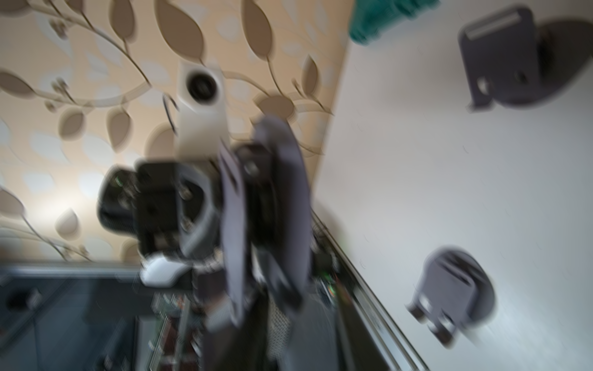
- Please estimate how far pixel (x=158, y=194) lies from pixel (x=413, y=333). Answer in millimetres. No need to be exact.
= 386
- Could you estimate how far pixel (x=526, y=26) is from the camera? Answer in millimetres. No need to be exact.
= 178
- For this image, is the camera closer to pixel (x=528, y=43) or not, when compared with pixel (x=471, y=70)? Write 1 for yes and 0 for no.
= 1
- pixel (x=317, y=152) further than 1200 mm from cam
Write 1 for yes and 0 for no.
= 0
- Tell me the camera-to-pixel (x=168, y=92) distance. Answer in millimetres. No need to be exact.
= 608
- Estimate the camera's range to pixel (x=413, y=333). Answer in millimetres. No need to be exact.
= 318
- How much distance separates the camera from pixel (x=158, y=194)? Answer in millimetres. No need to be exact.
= 167
